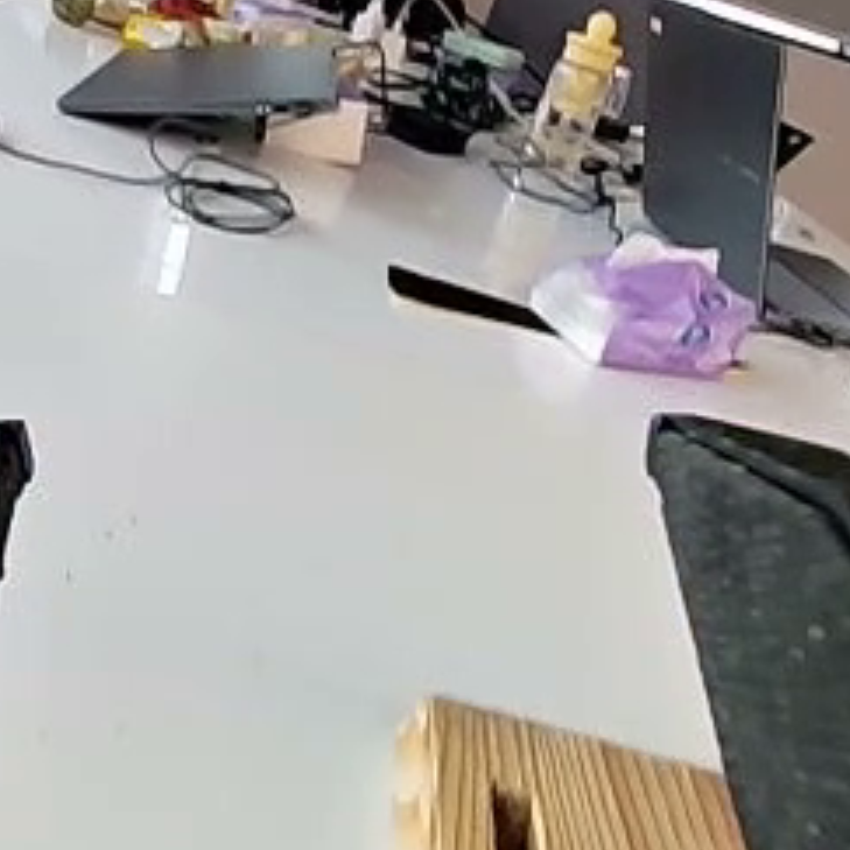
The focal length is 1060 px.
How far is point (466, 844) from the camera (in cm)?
27.1
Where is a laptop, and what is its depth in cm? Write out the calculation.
Pixel: (124, 96)
Opposite edges: (78, 85), (337, 85)
Apparent size = 337 - 78 = 259 px
True size ≈ 22.6 cm
Distance from the camera = focal length · true size / apparent size = 1060 · 22.6 / 259 = 92.5 cm
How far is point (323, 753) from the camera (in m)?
0.316
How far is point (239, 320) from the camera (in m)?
0.592
